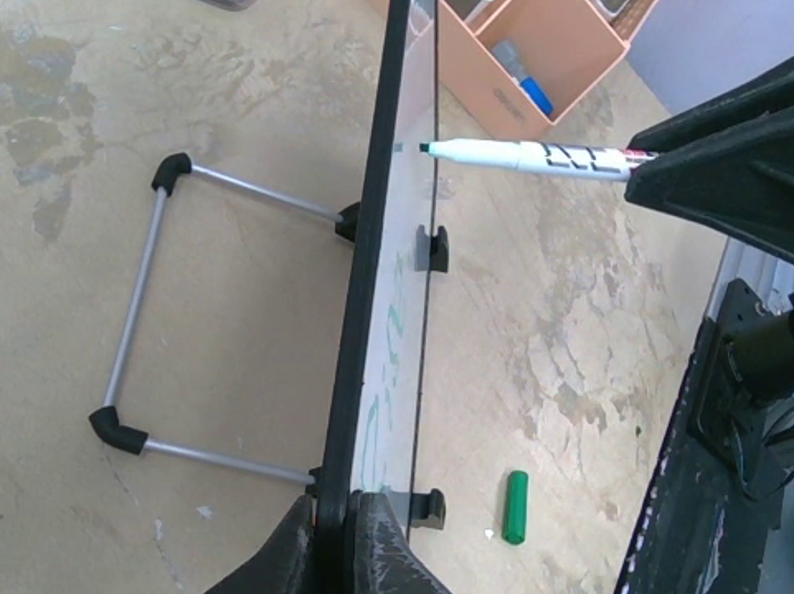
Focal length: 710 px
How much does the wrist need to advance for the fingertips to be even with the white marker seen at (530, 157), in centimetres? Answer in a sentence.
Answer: Ignoring sideways offset, the white marker seen at (530, 157) is ahead of the fingertips along the gripper's axis by 12.9 cm.
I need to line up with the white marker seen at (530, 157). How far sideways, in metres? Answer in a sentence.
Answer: The sideways correction needed to align the end effector with the white marker seen at (530, 157) is 0.056 m to the right.
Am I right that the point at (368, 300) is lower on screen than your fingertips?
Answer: No.
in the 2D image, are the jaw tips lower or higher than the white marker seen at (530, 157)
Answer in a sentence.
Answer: The jaw tips are lower in the 2D image.
